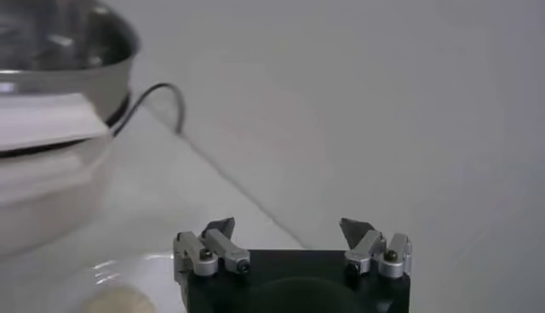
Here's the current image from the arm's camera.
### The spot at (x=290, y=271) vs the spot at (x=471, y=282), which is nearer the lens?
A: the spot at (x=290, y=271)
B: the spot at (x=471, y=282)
A

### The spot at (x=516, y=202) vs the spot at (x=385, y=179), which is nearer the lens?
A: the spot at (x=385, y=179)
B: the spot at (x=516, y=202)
B

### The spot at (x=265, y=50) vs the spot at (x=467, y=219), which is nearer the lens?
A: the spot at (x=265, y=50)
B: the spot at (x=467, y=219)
B

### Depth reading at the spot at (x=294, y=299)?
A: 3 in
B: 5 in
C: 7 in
B

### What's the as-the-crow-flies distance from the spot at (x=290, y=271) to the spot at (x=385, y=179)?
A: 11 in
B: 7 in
A

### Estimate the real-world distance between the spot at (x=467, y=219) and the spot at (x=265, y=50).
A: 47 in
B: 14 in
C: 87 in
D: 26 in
B

